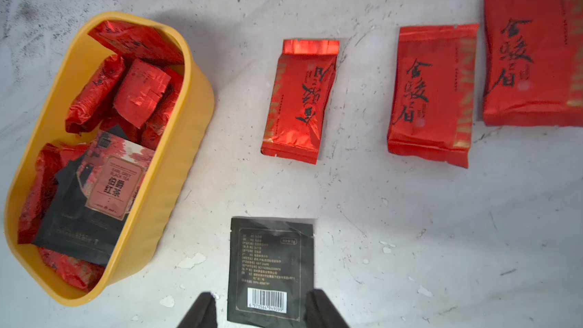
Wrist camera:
How far must the end effector travel sideways and vertically to aim directly at the red sachet seen at (305, 76)? A rough figure will do. Reply in plain English. Answer: Correction is 4 centimetres to the right and 7 centimetres up.
Distance the end effector must still advance to draw level with the red sachet seen at (305, 76)? A rough figure will do. Reply in plain English. Answer: Roughly 16 centimetres ahead of the tips.
In the left-right direction, how far is the yellow storage box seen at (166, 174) from the fingers? A rough figure will do. Reply in plain English. Answer: 8 centimetres to the left, approximately.
What planar nudge makes the fingers point straight at the red-and-black tea bag seen at (433, 97)? A rough figure will do. Reply in plain English. Answer: 13 centimetres to the right and 6 centimetres up to line up with the red-and-black tea bag seen at (433, 97).
Along the gripper's axis, how far is the yellow storage box ahead of the jaws? A rough figure will do. Reply in plain English. Answer: 12 centimetres along the approach axis.
